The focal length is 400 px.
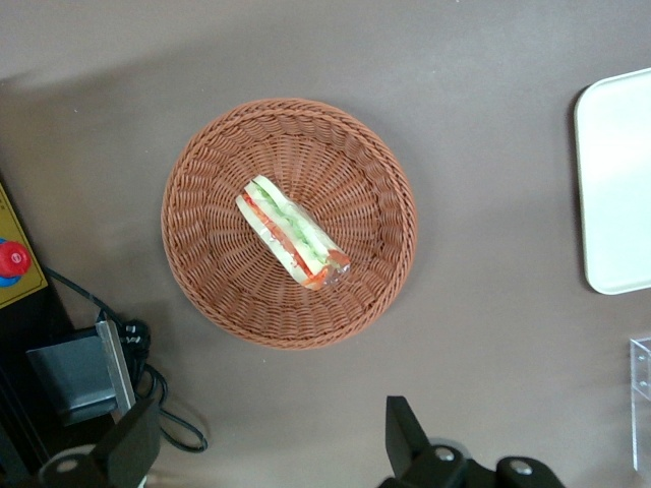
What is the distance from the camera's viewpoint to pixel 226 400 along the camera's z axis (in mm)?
573

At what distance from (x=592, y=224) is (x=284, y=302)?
0.406 m

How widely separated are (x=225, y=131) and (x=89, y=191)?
0.698ft

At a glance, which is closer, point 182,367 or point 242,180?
point 242,180

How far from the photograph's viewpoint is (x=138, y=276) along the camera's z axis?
1.737ft

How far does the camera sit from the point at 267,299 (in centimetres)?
52.3

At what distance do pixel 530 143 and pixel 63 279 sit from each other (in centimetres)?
61.9

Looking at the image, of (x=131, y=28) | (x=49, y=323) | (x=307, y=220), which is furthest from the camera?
(x=49, y=323)

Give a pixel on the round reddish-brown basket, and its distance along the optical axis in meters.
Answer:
(204, 275), 0.497 meters

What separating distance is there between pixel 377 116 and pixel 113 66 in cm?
32.0

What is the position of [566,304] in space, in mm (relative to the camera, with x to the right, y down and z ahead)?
(317, 74, 524)

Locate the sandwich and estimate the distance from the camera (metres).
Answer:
(293, 234), 0.412 metres

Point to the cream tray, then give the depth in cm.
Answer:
(615, 204), 48.7 cm

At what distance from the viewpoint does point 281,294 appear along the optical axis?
1.708 feet

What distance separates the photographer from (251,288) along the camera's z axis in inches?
20.50

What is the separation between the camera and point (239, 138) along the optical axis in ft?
1.491

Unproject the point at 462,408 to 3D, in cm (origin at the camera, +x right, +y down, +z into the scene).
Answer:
(19.3, 23.0, 56.6)

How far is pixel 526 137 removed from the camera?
0.473 m

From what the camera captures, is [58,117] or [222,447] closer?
[58,117]

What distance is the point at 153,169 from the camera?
1.621 feet
